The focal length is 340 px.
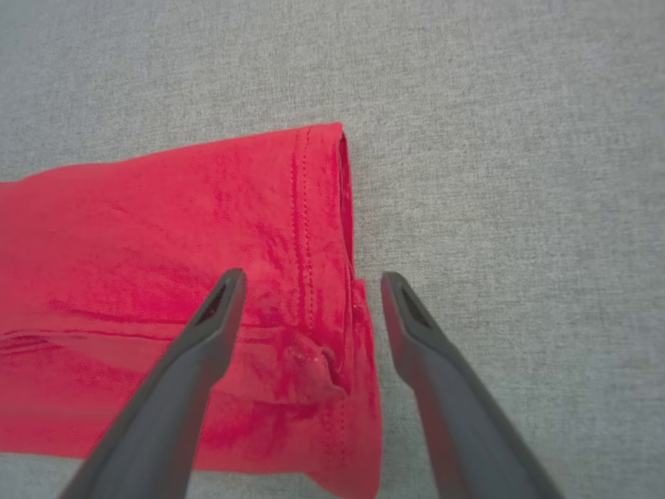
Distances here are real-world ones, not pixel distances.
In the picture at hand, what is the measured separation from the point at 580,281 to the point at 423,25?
128 millimetres

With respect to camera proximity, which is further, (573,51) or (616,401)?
(573,51)

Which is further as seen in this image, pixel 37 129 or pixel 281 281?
pixel 37 129

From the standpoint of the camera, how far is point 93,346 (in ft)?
0.48

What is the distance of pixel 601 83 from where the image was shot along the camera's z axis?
0.470 ft

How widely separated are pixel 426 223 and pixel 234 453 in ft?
0.39

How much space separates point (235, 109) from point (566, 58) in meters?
0.15

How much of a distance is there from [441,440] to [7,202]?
8.34 inches

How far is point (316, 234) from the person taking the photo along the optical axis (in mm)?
127

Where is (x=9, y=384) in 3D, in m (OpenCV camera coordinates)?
(-0.166, 0.070, 0.155)

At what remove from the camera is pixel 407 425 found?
132mm

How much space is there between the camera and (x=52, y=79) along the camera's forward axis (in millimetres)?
188

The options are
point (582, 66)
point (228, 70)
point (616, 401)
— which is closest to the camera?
point (616, 401)

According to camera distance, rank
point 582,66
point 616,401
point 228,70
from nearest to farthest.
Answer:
1. point 616,401
2. point 582,66
3. point 228,70

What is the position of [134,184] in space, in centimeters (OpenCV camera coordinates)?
(-8.7, -2.9, 14.1)

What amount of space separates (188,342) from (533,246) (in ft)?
0.41

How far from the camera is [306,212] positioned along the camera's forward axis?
128mm

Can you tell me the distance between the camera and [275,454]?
0.13m

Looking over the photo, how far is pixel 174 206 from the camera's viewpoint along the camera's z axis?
139 millimetres

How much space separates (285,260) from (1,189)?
16.3 cm

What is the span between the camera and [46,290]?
0.484 ft

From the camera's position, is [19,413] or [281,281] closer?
[281,281]

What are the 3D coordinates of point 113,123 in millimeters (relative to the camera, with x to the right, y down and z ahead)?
(-119, -69, 173)
